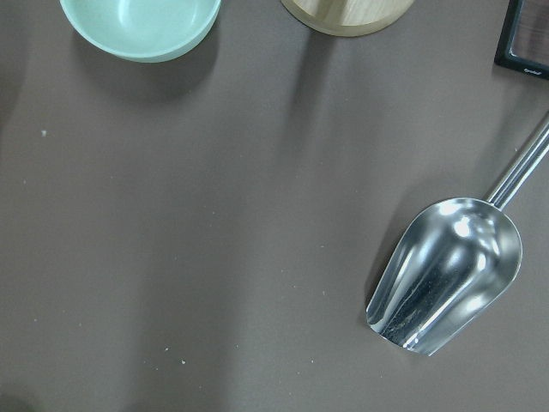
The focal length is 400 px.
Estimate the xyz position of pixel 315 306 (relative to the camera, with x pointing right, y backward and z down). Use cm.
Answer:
(3.7, -36.5, 9.4)

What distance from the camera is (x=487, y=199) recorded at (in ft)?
1.21

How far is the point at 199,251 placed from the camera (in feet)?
1.20

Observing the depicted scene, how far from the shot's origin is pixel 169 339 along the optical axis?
1.190 ft

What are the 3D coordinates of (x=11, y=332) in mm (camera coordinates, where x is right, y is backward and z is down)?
(-241, -361, 117)

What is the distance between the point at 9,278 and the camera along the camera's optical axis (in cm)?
36.2

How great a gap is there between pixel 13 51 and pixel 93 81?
80mm

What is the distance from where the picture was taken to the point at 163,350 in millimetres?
362

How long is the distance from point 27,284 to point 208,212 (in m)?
0.18

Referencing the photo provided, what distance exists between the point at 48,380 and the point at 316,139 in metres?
0.33

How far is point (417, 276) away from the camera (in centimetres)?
35.1

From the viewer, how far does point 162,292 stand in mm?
364

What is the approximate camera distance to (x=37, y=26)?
0.37 m

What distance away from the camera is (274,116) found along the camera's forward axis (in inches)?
14.56

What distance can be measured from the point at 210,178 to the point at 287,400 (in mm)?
216

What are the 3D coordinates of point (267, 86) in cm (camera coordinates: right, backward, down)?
(-0.8, -37.0, -11.1)

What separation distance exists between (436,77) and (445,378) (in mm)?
280

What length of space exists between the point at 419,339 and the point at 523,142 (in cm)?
20.7
